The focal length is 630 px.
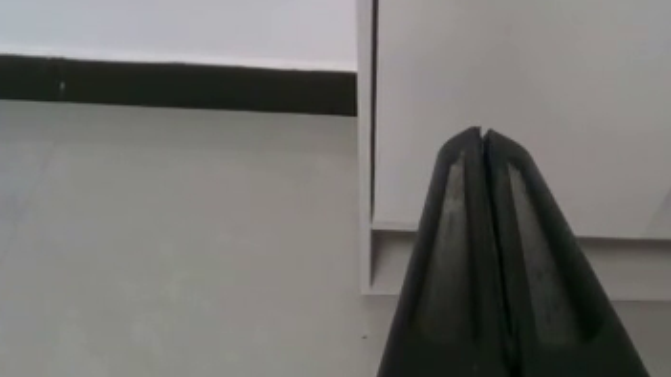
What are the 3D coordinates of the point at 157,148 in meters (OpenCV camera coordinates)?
(-0.176, -0.041, 0.665)

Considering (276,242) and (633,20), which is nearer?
(633,20)

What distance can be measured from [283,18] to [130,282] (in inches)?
10.81

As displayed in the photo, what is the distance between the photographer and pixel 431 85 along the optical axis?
35.1cm

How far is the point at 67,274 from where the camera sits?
59.0 cm

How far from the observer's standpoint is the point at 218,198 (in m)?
0.630

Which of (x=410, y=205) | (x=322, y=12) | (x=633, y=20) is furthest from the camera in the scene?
(x=322, y=12)

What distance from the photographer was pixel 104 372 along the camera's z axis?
0.537 meters

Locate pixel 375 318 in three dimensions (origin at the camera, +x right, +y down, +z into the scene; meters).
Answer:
(0.037, 0.114, 0.555)

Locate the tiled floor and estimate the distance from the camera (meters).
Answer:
(71, 305), 0.573 meters

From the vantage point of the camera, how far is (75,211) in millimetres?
628

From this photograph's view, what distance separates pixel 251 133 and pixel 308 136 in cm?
5.9

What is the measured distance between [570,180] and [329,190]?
0.908 feet

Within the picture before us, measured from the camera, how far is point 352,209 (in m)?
0.618

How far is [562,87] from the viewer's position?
1.121 feet

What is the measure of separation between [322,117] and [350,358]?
0.264m

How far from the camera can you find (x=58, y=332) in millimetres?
560

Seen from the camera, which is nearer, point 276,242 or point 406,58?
point 406,58
